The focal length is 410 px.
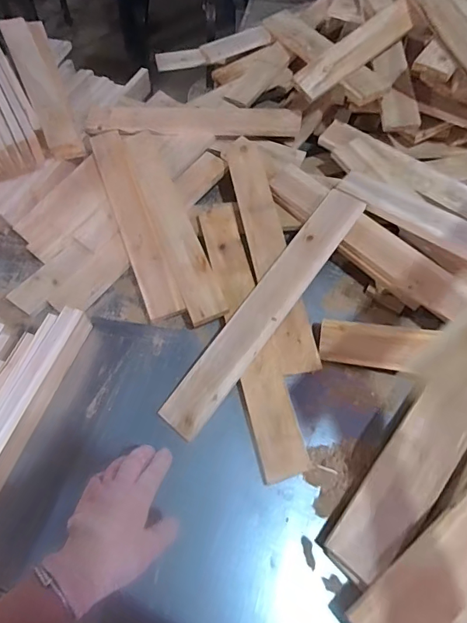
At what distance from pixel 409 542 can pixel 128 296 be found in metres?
0.566

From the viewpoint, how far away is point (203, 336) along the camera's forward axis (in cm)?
75.4

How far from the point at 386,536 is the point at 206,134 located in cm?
80.7

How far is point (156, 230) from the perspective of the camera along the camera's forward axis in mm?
777

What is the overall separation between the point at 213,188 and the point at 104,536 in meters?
0.700

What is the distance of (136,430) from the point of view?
0.680m

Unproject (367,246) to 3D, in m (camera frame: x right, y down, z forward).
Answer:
(0.237, -0.122, 0.762)

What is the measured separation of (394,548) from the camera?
0.597m

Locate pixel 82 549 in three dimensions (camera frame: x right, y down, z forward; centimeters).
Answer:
(-16.1, 24.6, 44.6)

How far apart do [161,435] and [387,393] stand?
37.2 centimetres

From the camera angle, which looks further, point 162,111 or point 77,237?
point 162,111

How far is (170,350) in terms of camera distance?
74.1 centimetres

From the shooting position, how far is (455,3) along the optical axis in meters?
0.813

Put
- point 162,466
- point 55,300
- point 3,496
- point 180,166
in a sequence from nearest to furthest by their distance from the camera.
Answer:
point 162,466
point 3,496
point 55,300
point 180,166

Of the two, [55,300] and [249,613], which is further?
[55,300]

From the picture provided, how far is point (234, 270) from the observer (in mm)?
765

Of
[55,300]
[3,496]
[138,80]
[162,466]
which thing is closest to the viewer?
[162,466]

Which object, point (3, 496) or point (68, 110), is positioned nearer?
point (3, 496)

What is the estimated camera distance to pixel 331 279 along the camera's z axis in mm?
828

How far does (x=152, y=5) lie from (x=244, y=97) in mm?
1815

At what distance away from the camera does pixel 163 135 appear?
89.4cm

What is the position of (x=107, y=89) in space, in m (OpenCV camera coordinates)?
(-0.334, -0.587, 0.978)

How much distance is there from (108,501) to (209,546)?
19.8 cm
